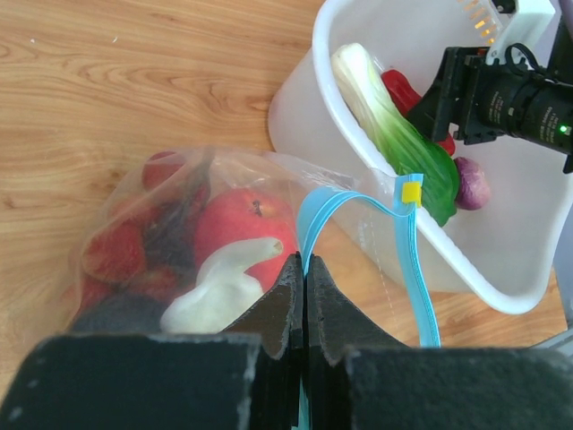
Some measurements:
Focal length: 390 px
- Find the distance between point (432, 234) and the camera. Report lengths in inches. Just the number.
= 11.9
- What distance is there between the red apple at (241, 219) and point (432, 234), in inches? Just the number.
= 6.1
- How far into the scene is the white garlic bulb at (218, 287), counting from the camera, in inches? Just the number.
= 8.7
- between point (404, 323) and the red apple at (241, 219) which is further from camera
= point (404, 323)
